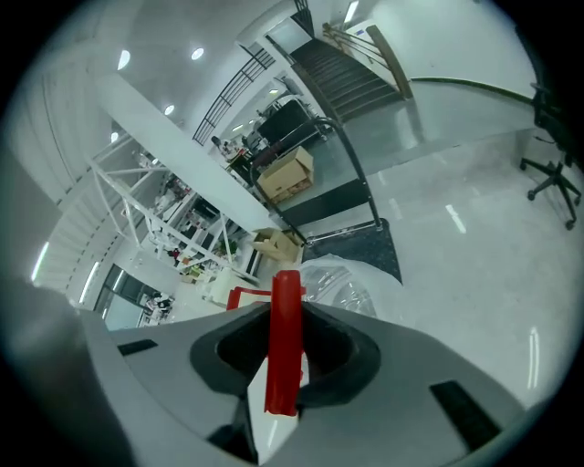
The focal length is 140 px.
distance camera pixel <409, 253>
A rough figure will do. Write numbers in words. Sixty-seven centimetres.
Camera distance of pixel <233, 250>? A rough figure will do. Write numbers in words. One hundred fifty-eight centimetres.
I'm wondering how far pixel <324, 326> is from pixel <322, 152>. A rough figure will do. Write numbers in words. One hundred ninety-nine centimetres.
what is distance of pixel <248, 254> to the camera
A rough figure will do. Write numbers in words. One hundred fifty-one centimetres.
